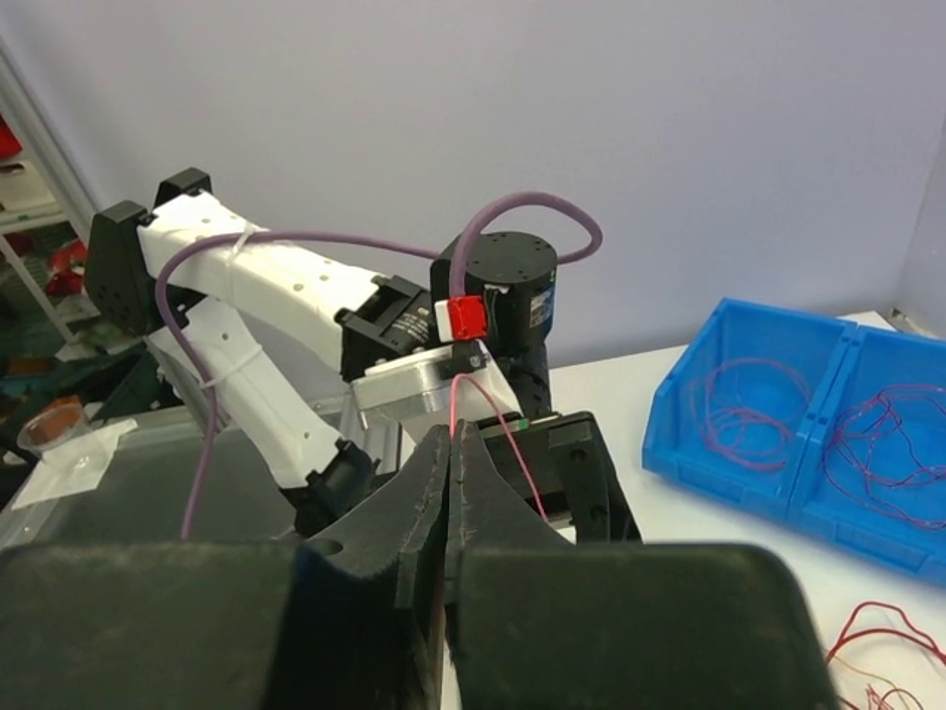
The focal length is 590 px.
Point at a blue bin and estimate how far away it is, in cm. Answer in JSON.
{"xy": [747, 333], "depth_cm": 73.4}
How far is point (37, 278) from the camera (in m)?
2.351
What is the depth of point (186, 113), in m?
0.633
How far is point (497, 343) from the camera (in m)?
0.332
